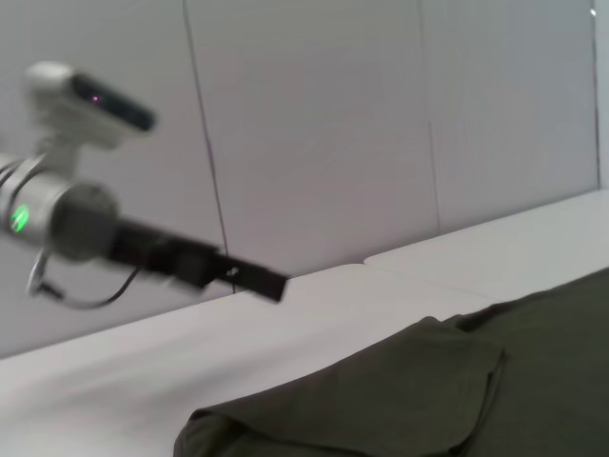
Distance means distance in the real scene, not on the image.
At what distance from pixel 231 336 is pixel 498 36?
0.737 m

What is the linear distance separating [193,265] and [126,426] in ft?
0.525

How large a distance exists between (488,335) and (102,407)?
0.380 metres

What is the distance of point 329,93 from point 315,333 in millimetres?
420

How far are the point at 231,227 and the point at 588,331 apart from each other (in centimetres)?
50.4

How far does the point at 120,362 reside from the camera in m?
0.666

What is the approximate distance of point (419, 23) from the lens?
0.965 meters

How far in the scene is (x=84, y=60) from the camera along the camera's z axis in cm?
74.5

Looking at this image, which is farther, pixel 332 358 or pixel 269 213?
pixel 269 213

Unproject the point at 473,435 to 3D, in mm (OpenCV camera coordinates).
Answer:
(113, 142, 402)

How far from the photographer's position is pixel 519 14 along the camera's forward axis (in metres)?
1.063

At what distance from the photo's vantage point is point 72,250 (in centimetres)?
46.6

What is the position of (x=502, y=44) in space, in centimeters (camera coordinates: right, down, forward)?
(35.0, -33.7, 105.5)

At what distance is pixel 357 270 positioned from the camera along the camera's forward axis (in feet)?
2.927

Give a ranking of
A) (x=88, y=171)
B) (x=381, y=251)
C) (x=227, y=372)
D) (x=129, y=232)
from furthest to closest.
(x=381, y=251)
(x=88, y=171)
(x=227, y=372)
(x=129, y=232)

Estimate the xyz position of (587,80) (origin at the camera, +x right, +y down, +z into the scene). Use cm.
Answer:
(55.8, -30.1, 117.1)

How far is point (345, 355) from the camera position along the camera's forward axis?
0.574 metres

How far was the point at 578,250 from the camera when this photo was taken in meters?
0.810

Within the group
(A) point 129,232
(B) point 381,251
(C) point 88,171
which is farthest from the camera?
(B) point 381,251

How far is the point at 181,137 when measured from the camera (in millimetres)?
810

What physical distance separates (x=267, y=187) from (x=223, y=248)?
11.5 cm

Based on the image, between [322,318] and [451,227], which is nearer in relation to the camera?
[322,318]
